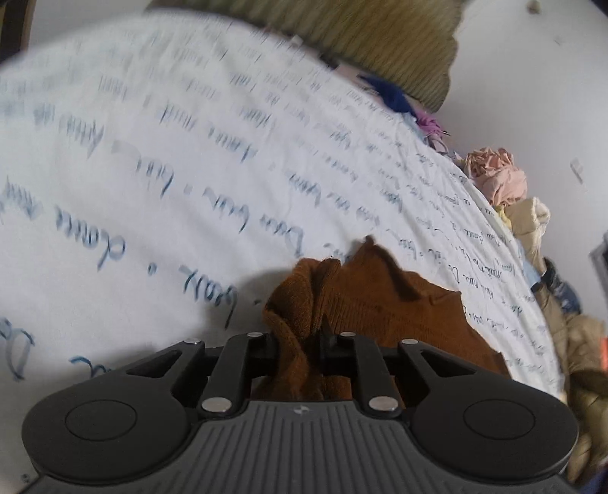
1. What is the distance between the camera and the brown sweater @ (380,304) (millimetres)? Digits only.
218
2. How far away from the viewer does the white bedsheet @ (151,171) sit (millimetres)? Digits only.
162
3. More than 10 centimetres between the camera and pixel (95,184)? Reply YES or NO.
YES
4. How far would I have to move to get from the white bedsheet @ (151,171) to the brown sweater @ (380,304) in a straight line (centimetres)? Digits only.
19.4
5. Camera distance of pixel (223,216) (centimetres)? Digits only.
18.4
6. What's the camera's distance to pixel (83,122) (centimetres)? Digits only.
14.0
